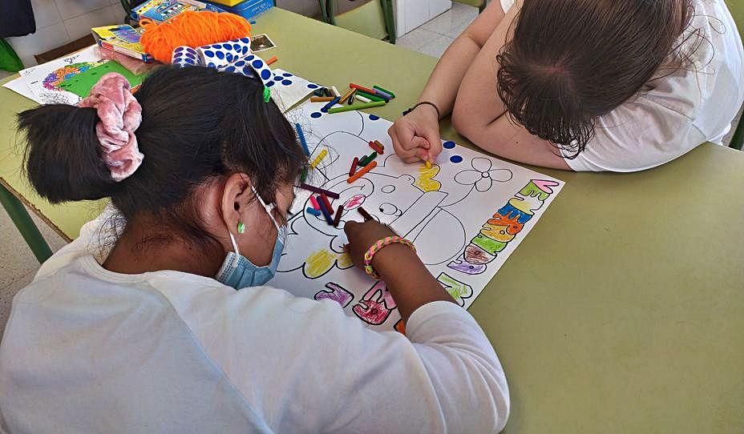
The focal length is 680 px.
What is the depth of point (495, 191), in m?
0.989
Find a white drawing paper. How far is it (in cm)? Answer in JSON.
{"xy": [413, 206], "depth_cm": 97.5}
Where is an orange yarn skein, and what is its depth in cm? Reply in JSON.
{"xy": [191, 32], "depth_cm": 129.5}
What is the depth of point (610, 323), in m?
0.796
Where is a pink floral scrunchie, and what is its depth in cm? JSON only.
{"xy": [116, 123], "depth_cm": 67.6}
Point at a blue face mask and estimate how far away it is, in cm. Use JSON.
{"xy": [245, 267], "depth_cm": 80.7}
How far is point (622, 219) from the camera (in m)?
0.926
